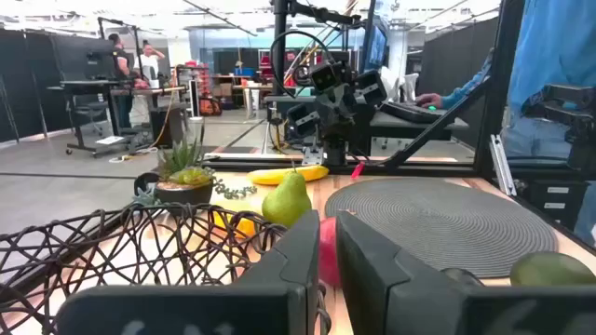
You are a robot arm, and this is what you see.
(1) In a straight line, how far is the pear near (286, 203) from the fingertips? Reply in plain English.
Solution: Distance from the claw tips to the pear near (286, 203) is estimated at 379 millimetres.
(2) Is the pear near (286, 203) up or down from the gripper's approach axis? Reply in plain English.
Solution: In the end effector's frame, the vertical direction toward the pear near (286, 203) is down.
